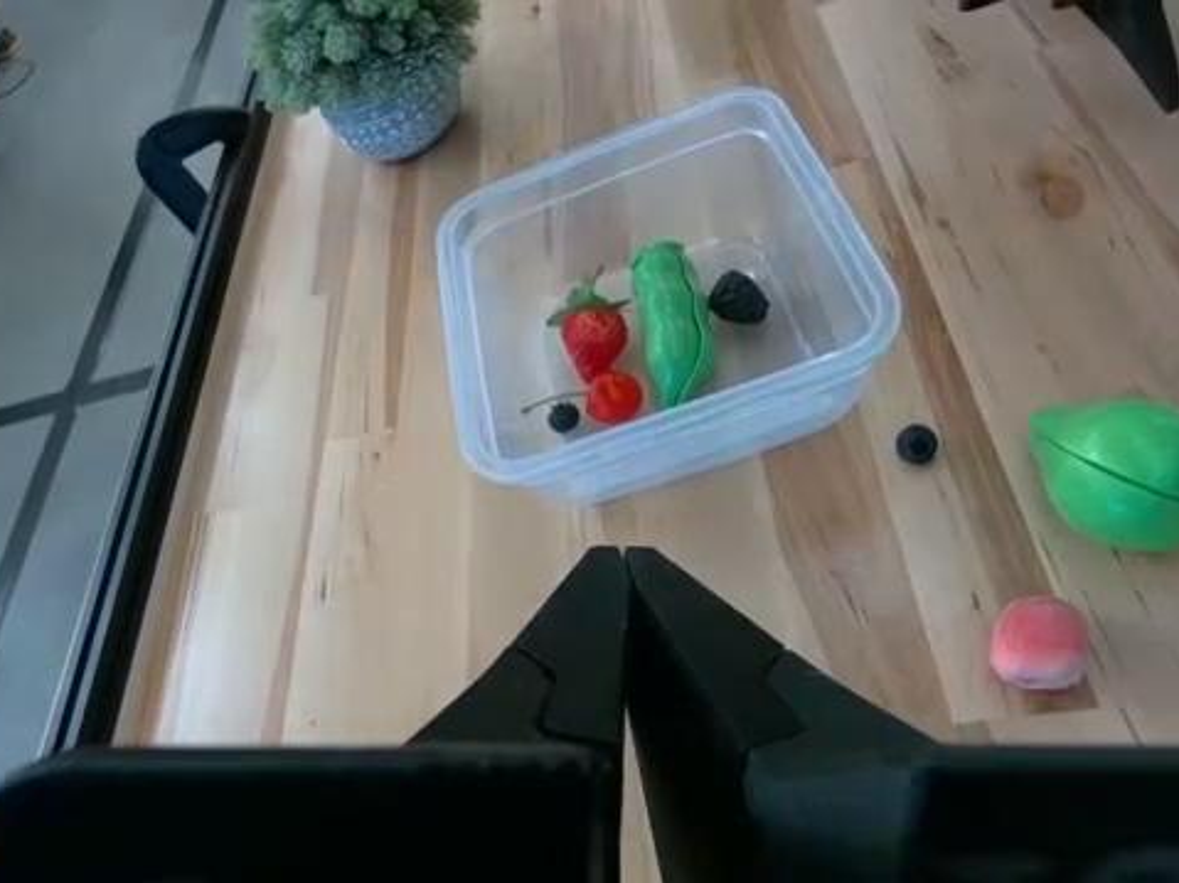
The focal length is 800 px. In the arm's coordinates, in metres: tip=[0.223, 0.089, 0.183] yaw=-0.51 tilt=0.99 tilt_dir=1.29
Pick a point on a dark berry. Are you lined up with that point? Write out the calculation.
Dark berry: pixel (739, 303)
Where the gripper would land, going straight down: (796, 821)
Gap right in the image: about 0.012 m (measured parallel to the ground, though from here the point appears left of the landing spot)
Gap up in the image: about 0.212 m
Image right, in the arm's axes = (cos(yaw), sin(yaw)) = (cos(-0.51), sin(-0.51)) = (0.873, -0.488)
Image up, in the arm's axes = (-sin(yaw), cos(yaw)) = (0.488, 0.873)
Move = gap right * image right + gap up * image up = 0.012 * (0.873, -0.488) + 0.212 * (0.488, 0.873) = (0.114, 0.179) m
Goal = tip + move = (0.223, 0.089) + (0.114, 0.179) = (0.337, 0.268) m
Distance to move = sqrt(0.114^2 + 0.179^2) = 0.212 m
Lined up (within 0.02 m)? 0.212 >= 0.02, so no
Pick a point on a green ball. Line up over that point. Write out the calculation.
Green ball: pixel (1133, 466)
Where the gripper would land, going straight down: (796, 821)
Gap right in the image: about 0.120 m
Gap up in the image: about 0.086 m
Image right, in the arm's axes = (cos(yaw), sin(yaw)) = (cos(-0.51), sin(-0.51)) = (0.873, -0.488)
Image up, in the arm's axes = (-sin(yaw), cos(yaw)) = (0.488, 0.873)
Move = gap right * image right + gap up * image up = 0.120 * (0.873, -0.488) + 0.086 * (0.488, 0.873) = (0.147, 0.017) m
Goal = tip + move = (0.223, 0.089) + (0.147, 0.017) = (0.370, 0.106) m
Distance to move = sqrt(0.147^2 + 0.017^2) = 0.148 m
Already lined up (within 0.02 m)? 0.148 >= 0.02, so no
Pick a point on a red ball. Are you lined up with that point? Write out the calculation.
Red ball: pixel (1039, 628)
Where the gripper would land, going straight down: (796, 821)
Gap right in the image: about 0.086 m
Gap up in the image: about 0.048 m
Image right, in the arm's axes = (cos(yaw), sin(yaw)) = (cos(-0.51), sin(-0.51)) = (0.873, -0.488)
Image up, in the arm's axes = (-sin(yaw), cos(yaw)) = (0.488, 0.873)
Move = gap right * image right + gap up * image up = 0.086 * (0.873, -0.488) + 0.048 * (0.488, 0.873) = (0.099, 0.000) m
Goal = tip + move = (0.223, 0.089) + (0.099, 0.000) = (0.322, 0.089) m
Distance to move = sqrt(0.099^2 + 0.000^2) = 0.099 m
Lined up (within 0.02 m)? 0.099 >= 0.02, so no
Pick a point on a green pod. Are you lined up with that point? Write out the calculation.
Green pod: pixel (668, 296)
Where the gripper would land, going straight down: (796, 821)
Gap right in the image: about -0.018 m
Gap up in the image: about 0.214 m
Image right, in the arm's axes = (cos(yaw), sin(yaw)) = (cos(-0.51), sin(-0.51)) = (0.873, -0.488)
Image up, in the arm's axes = (-sin(yaw), cos(yaw)) = (0.488, 0.873)
Move = gap right * image right + gap up * image up = -0.018 * (0.873, -0.488) + 0.214 * (0.488, 0.873) = (0.089, 0.196) m
Goal = tip + move = (0.223, 0.089) + (0.089, 0.196) = (0.312, 0.285) m
Distance to move = sqrt(0.089^2 + 0.196^2) = 0.215 m
Lined up (within 0.02 m)? 0.215 >= 0.02, so no
